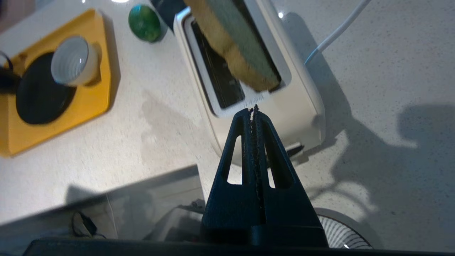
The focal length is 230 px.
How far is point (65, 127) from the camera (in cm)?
55.6
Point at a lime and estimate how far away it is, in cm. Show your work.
Pixel: (144, 22)
Endpoints: (135, 35), (157, 13)
Size in the image = sqrt((157 - 135)**2 + (35 - 13)**2) = 31 px
Real size ~ 6.8 cm
Depth = focal length * real size / size in the image = 230 * 6.8 / 31 = 50.5 cm
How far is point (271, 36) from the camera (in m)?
0.251
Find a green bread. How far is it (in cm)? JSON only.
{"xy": [241, 46], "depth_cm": 22.6}
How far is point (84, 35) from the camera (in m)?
0.616
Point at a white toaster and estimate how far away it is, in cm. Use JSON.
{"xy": [301, 107], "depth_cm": 22.8}
